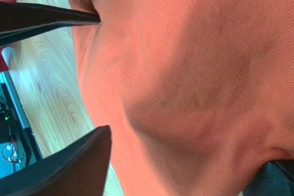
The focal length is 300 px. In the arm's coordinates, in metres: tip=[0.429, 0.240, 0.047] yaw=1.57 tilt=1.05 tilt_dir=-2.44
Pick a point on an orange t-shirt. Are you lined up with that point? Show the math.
Orange t-shirt: at (269, 39)
Where the gripper would land, going straight down: (172, 133)
Gap right in the image ≈ 0.056 m
Gap up in the image ≈ 0.045 m
Image right, in the arm's axes = (cos(yaw), sin(yaw)) = (cos(1.57), sin(1.57)) = (0.001, 1.000)
Image up, in the arm's axes = (-sin(yaw), cos(yaw)) = (-1.000, 0.001)
Move = gap right · image right + gap up · image up = 0.056 · (0.001, 1.000) + 0.045 · (-1.000, 0.001) = (-0.045, 0.056) m
Goal = tip + move = (0.429, 0.240) + (-0.045, 0.056) = (0.384, 0.296) m
Distance to move = √((-0.045)² + 0.056²) = 0.072 m
Lined up (within 0.02 m)? 0.072 ≥ 0.02, so no
